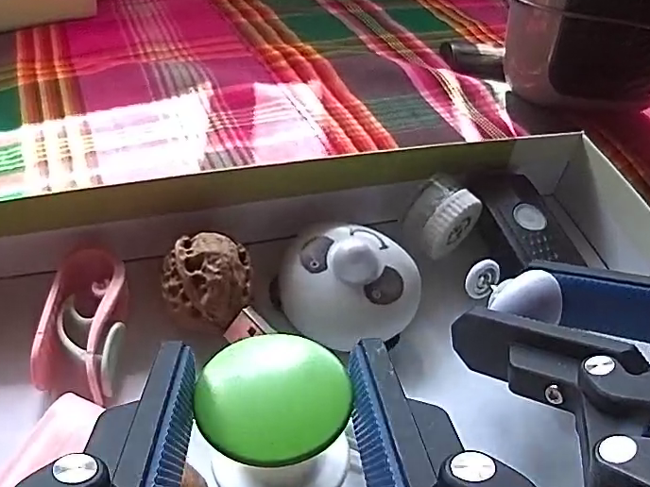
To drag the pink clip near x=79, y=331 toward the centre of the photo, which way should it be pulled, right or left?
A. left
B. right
B. right
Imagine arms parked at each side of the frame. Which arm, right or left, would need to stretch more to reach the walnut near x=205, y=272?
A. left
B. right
B. right
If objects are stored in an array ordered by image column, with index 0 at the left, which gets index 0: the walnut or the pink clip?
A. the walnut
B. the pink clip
B. the pink clip
